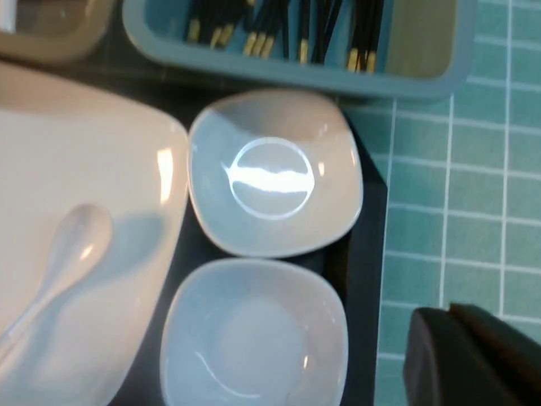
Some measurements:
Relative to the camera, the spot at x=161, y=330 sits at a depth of 37 cm.
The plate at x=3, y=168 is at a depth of 38 cm.
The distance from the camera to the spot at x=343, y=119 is 38 cm.
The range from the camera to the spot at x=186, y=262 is 38 cm.
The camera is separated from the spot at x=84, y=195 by 38 cm.
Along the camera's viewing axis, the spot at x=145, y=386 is 37 cm out.
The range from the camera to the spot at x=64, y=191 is 38 cm.
